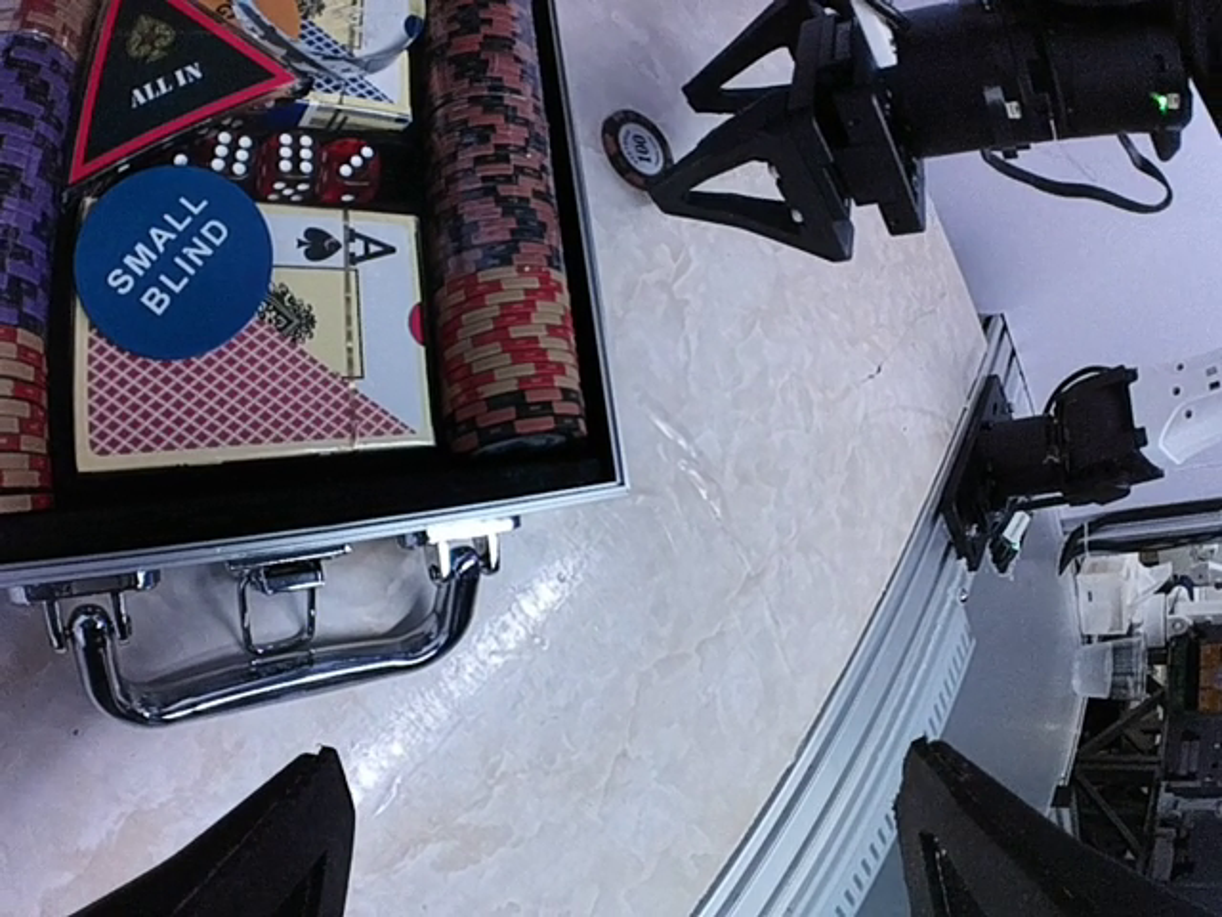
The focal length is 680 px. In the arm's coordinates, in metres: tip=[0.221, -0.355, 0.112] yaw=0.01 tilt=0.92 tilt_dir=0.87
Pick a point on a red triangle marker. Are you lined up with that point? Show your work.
Red triangle marker: at (172, 67)
Where the gripper would land if lowered straight down: (374, 702)
Error right in the picture ≈ -0.083 m
Error up in the picture ≈ 0.147 m
Picture right, in the arm's axes = (cos(yaw), sin(yaw)) = (cos(0.01), sin(0.01)) = (1.000, 0.010)
Picture up, in the arm's axes = (-sin(yaw), cos(yaw)) = (-0.010, 1.000)
Move = error right · picture right + error up · picture up = -0.083 · (1.000, 0.010) + 0.147 · (-0.010, 1.000) = (-0.084, 0.146) m
New position = tip + move = (0.221, -0.355) + (-0.084, 0.146) = (0.137, -0.209) m
Length of the move = √((-0.084)² + 0.146²) = 0.168 m
Lined up (within 0.02 m)? 0.168 ≥ 0.02, so no
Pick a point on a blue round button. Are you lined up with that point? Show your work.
Blue round button: at (172, 262)
Where the gripper would land if lowered straight down: (374, 702)
Error right in the picture ≈ -0.068 m
Error up in the picture ≈ 0.102 m
Picture right, in the arm's axes = (cos(yaw), sin(yaw)) = (cos(0.01), sin(0.01)) = (1.000, 0.010)
Picture up, in the arm's axes = (-sin(yaw), cos(yaw)) = (-0.010, 1.000)
Move = error right · picture right + error up · picture up = -0.068 · (1.000, 0.010) + 0.102 · (-0.010, 1.000) = (-0.069, 0.101) m
New position = tip + move = (0.221, -0.355) + (-0.069, 0.101) = (0.152, -0.254) m
Length of the move = √((-0.069)² + 0.101²) = 0.122 m
Lined up (within 0.02 m)? 0.122 ≥ 0.02, so no
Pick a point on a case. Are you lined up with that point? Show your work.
Case: at (277, 520)
Where the gripper would land if lowered straight down: (374, 702)
Error right in the picture ≈ -0.036 m
Error up in the picture ≈ 0.046 m
Picture right, in the arm's axes = (cos(yaw), sin(yaw)) = (cos(0.01), sin(0.01)) = (1.000, 0.010)
Picture up, in the arm's axes = (-sin(yaw), cos(yaw)) = (-0.010, 1.000)
Move = error right · picture right + error up · picture up = -0.036 · (1.000, 0.010) + 0.046 · (-0.010, 1.000) = (-0.036, 0.046) m
New position = tip + move = (0.221, -0.355) + (-0.036, 0.046) = (0.185, -0.309) m
Length of the move = √((-0.036)² + 0.046²) = 0.058 m
Lined up (within 0.02 m)? 0.058 ≥ 0.02, so no
